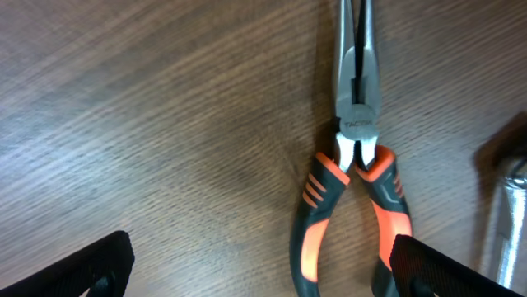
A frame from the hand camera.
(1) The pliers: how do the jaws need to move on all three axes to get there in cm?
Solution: right by 4.0 cm, up by 5.5 cm, forward by 4.5 cm
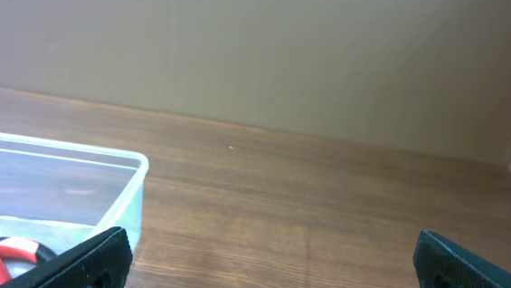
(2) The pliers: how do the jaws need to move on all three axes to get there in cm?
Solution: left by 23.8 cm, down by 13.3 cm, forward by 12.6 cm
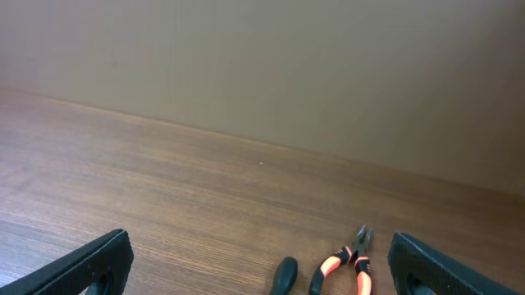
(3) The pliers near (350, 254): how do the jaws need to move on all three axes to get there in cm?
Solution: right by 11.4 cm, down by 19.3 cm, forward by 17.8 cm
